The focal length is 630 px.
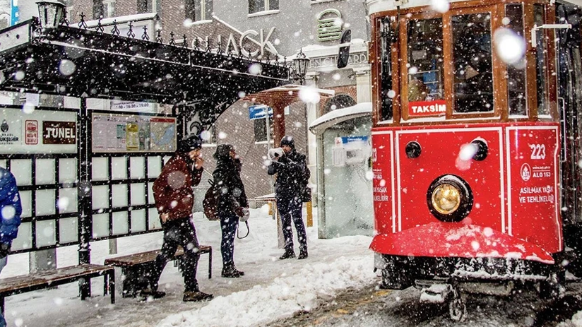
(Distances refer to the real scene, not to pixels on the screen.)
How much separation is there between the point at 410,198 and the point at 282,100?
8.29 m

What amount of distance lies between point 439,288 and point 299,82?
17.5 ft

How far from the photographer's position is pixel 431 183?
225 inches

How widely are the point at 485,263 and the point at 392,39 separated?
2.31m

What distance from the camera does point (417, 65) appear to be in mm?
5993

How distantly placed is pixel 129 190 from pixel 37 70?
246 centimetres

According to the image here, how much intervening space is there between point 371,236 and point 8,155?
21.3ft

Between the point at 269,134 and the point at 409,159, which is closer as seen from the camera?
the point at 409,159

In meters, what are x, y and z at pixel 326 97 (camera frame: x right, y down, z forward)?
(0.88, -1.62, 15.36)

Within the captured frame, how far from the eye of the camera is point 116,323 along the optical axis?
6648 mm

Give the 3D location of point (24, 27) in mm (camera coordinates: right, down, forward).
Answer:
(-2475, -1276, 6094)

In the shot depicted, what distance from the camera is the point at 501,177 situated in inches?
215

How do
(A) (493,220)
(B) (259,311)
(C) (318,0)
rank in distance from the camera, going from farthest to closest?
(C) (318,0), (B) (259,311), (A) (493,220)

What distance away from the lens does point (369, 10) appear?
6.32 m

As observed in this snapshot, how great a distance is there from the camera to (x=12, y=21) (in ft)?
38.8

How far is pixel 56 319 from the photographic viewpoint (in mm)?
7009

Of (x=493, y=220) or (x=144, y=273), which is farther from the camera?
(x=144, y=273)

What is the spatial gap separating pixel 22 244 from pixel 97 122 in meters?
1.88

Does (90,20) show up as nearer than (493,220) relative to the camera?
No

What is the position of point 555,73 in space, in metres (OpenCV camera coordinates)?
(2.47, -0.85, 5.69)

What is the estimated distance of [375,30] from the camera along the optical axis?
6.17 m

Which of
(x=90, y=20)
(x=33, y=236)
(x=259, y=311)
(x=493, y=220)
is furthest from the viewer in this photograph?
(x=90, y=20)

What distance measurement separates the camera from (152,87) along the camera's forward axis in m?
8.89
